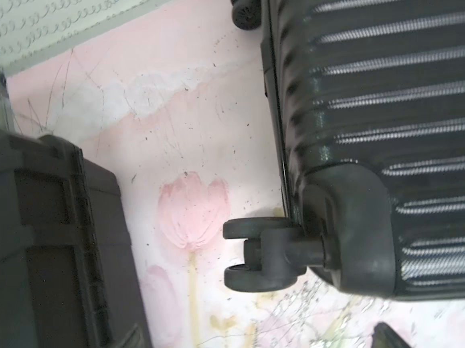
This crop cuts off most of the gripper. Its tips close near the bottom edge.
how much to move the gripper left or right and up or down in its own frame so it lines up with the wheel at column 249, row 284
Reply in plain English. The sideways and vertical offset from the gripper's axis to the wheel at column 249, row 284 is 7mm left and 39mm down.
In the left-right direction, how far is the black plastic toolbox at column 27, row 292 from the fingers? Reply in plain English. Lining my fingers up with the black plastic toolbox at column 27, row 292 takes a sideways move of 194mm left.
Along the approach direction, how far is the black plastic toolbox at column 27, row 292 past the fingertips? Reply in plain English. The remaining forward travel before the fingers are even with the black plastic toolbox at column 27, row 292 is 101mm.
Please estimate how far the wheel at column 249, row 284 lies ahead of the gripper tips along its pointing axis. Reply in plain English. The remaining forward travel before the fingers are even with the wheel at column 249, row 284 is 65mm.
